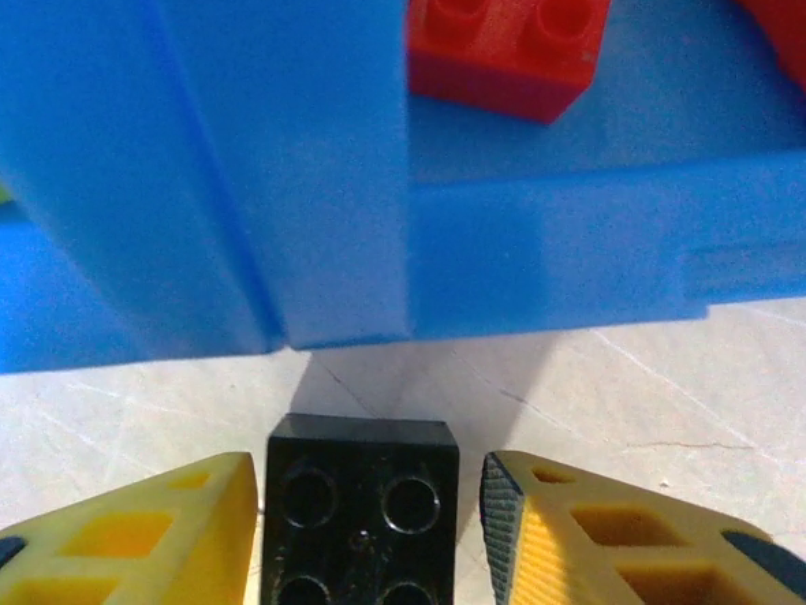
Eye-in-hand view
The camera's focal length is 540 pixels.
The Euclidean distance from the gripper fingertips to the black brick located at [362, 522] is 9 millimeters.
